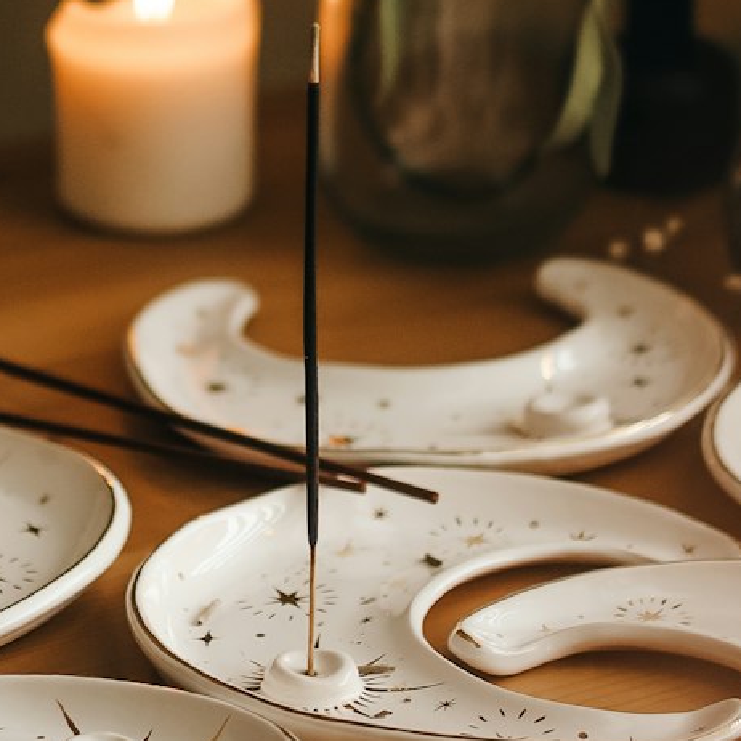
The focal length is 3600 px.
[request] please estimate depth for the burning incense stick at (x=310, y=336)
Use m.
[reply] 0.756 m, roughly.
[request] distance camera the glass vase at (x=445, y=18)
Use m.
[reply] Depth: 0.953 m.
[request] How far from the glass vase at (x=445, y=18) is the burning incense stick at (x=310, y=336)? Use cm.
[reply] About 20.8 cm.
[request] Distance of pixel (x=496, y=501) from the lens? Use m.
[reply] Looks like 0.824 m.
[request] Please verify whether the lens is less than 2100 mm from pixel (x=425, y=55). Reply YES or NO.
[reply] YES
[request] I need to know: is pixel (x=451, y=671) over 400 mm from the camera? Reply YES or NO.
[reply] YES
